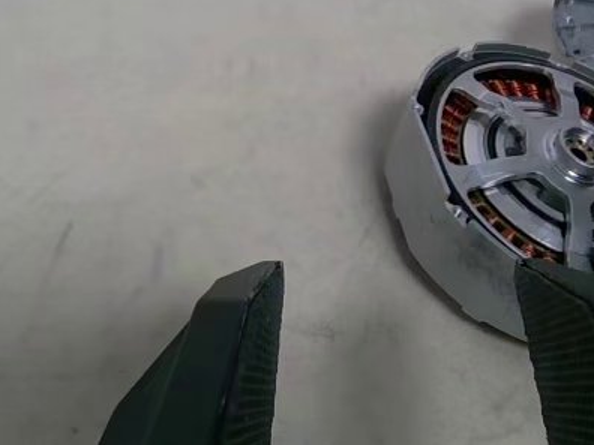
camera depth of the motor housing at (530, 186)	14.8 centimeters
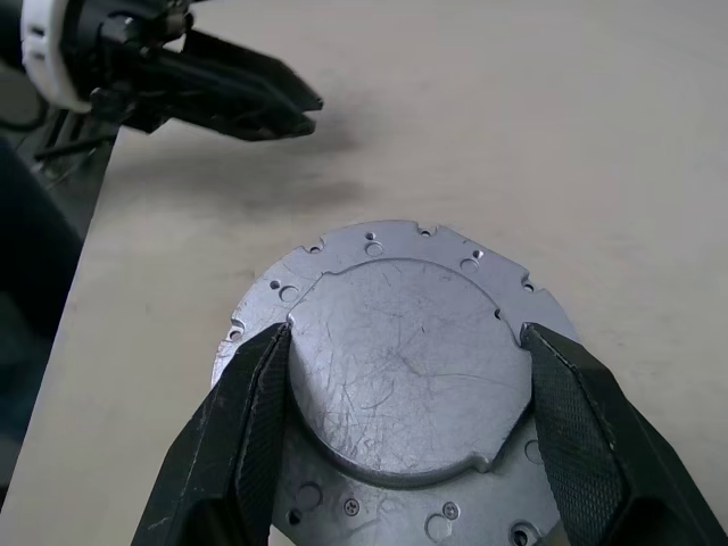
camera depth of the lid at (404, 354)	9.9 centimeters
